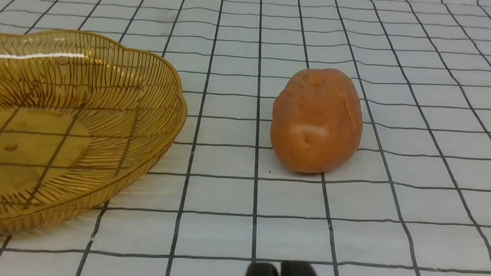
The estimated width of the orange-brown oval toy potato is 0.063 m.
For the orange-brown oval toy potato versus the ribbed amber plate, the deeper object is the ribbed amber plate.
